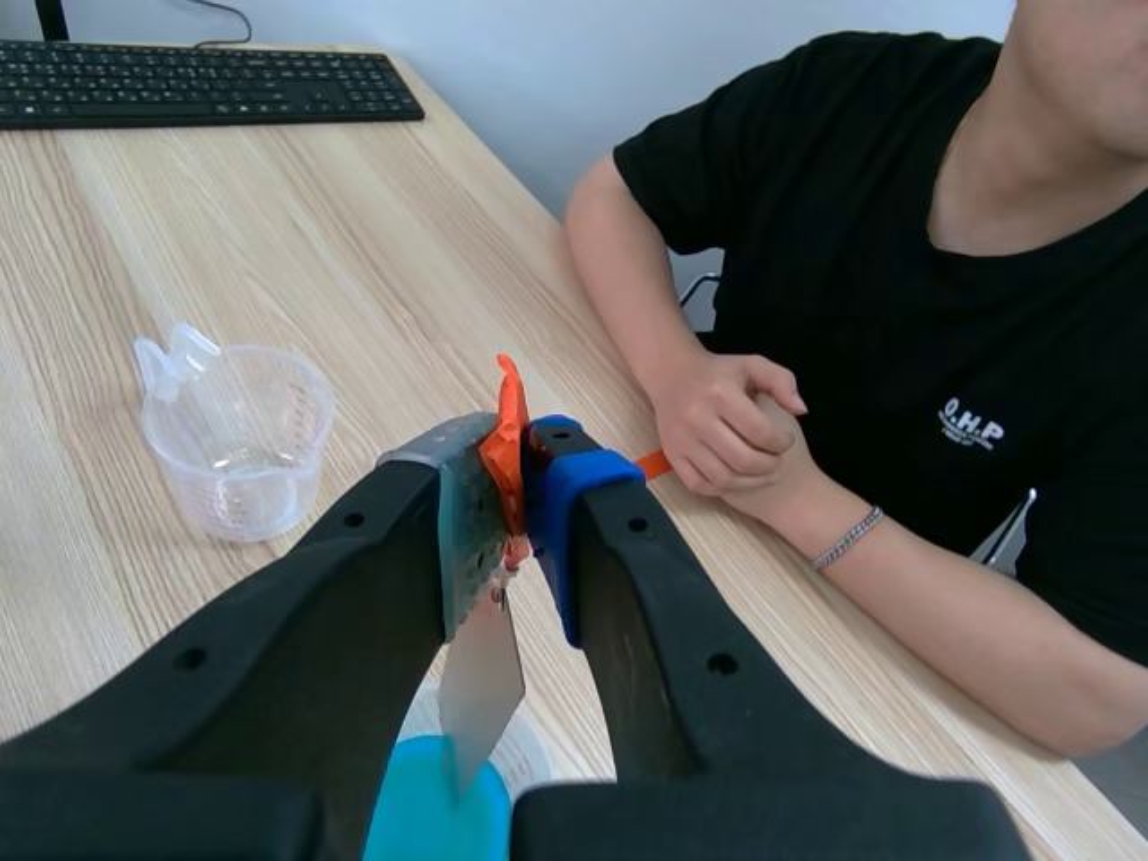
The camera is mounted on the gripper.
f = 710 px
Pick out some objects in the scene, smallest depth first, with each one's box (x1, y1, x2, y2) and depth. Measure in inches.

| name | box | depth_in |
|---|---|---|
| blue round container | [364, 735, 511, 861] | 13.2 |
| clear plastic measuring cup | [135, 323, 334, 542] | 17.1 |
| silver chain bracelet | [813, 506, 884, 572] | 20.2 |
| black keyboard | [0, 41, 425, 129] | 23.8 |

